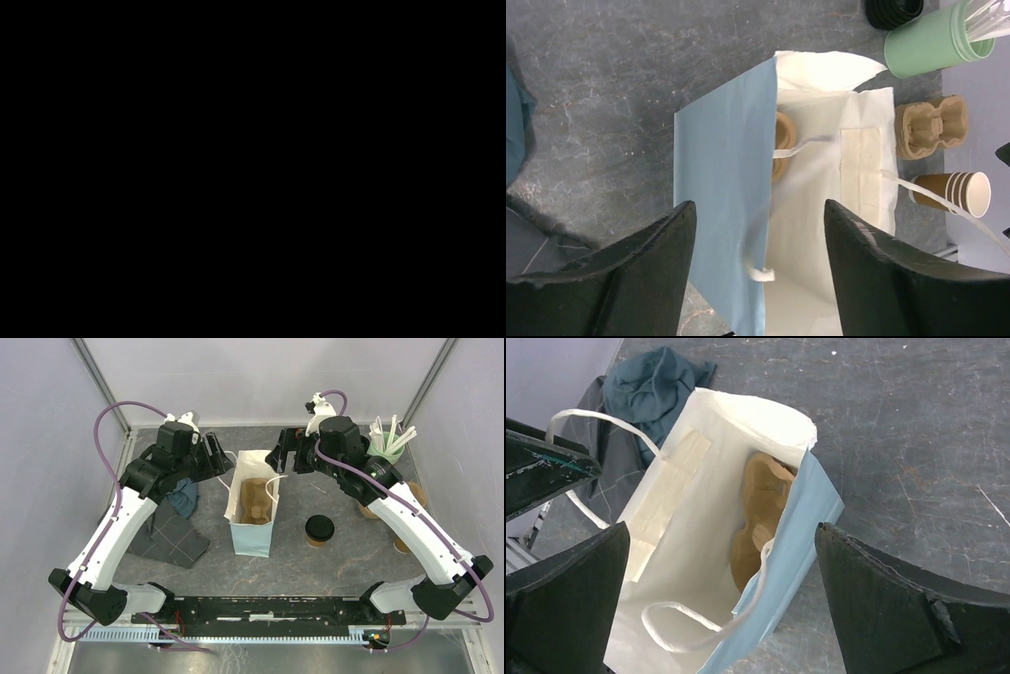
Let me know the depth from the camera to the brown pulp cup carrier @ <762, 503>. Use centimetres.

41.2 cm

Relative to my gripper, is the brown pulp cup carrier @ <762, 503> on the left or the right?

right

